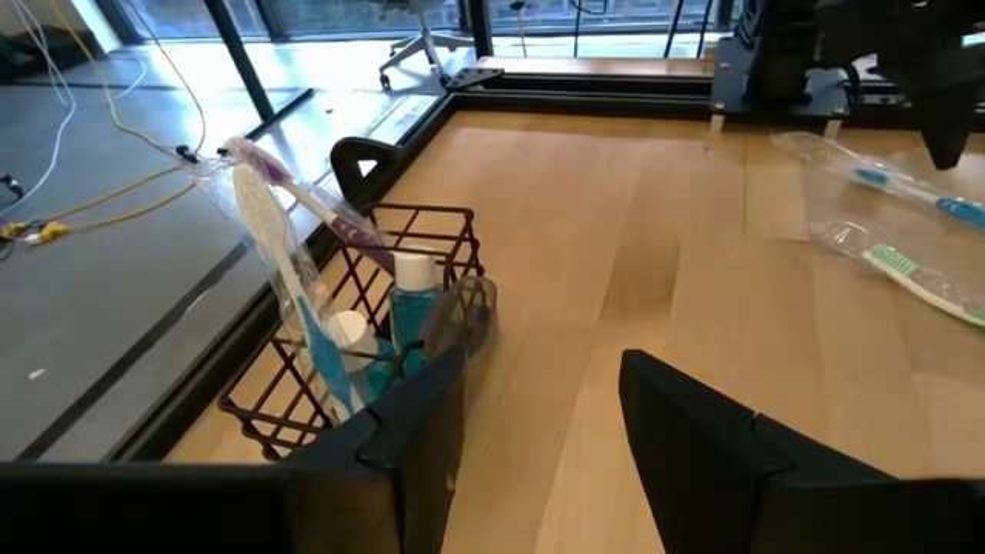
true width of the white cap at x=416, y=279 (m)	0.021
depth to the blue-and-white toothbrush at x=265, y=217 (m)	0.188
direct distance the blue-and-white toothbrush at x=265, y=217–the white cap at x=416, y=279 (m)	0.100
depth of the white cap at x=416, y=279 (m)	0.275
